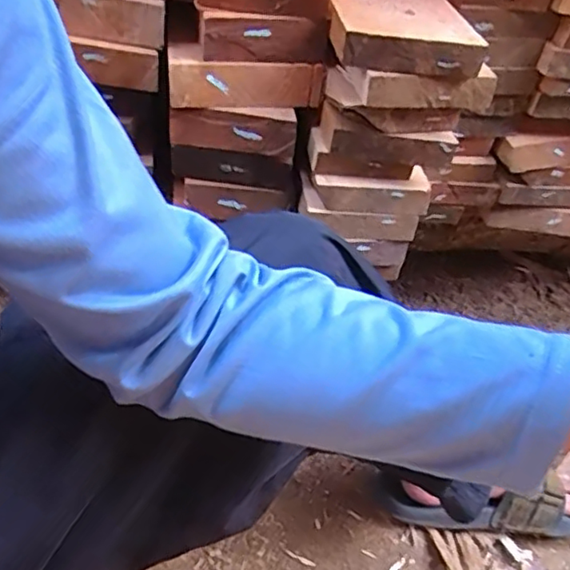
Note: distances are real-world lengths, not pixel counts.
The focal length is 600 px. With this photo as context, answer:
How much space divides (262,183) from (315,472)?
1.234 ft

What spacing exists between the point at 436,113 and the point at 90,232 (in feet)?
1.311

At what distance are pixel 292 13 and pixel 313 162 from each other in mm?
139

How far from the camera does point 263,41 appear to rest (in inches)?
21.94

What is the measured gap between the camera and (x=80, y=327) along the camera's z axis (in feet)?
1.038

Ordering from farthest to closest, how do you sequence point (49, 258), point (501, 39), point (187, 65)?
point (501, 39)
point (187, 65)
point (49, 258)

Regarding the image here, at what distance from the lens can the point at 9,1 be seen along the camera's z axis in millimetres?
222

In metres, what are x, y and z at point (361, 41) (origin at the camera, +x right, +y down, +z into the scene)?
(0.065, -0.206, 0.504)

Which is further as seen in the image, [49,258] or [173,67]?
[173,67]

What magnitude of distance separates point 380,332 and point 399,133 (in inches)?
12.91

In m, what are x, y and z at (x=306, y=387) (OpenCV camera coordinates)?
(0.011, 0.051, 0.298)

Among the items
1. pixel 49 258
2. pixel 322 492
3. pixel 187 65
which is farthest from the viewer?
pixel 322 492

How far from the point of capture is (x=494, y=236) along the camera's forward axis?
915 mm

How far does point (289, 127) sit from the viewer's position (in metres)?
0.585

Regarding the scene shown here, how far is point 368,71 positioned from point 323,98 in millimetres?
91

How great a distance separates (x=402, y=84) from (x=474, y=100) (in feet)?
0.244

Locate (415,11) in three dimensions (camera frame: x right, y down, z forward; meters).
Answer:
(0.121, -0.253, 0.552)

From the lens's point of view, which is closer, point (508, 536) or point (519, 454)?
point (519, 454)

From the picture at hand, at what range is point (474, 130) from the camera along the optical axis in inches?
28.38

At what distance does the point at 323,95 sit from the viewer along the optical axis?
0.604m

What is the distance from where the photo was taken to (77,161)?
25.6cm

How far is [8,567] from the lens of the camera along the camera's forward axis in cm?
36.2
